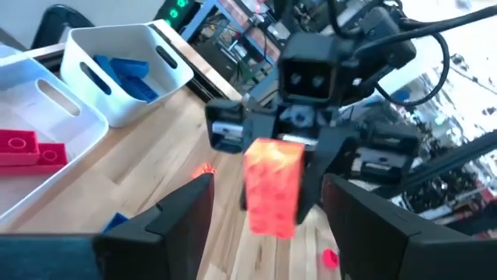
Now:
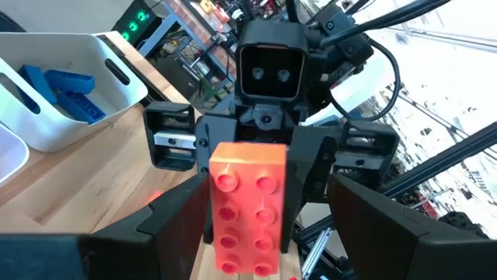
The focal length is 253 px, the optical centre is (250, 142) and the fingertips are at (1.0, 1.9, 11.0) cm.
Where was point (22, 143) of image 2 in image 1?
[103, 119]
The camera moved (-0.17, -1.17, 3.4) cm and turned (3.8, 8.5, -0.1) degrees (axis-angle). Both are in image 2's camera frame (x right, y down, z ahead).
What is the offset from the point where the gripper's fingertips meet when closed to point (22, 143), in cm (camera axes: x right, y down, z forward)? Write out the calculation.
In image 1: (103, 119)
Lens distortion: small, but the parallax is too slight for a reliable depth
Depth: about 23.9 cm
Right of the camera: about -21.9 cm
Down from the camera: about 0.1 cm
From the fingertips = (right, down, depth) - fingertips = (-21.9, 0.1, 23.9) - (1.0, 1.9, 11.0) = (-22.9, -1.8, 12.9) cm
Would the fingertips close on that exact spot? no
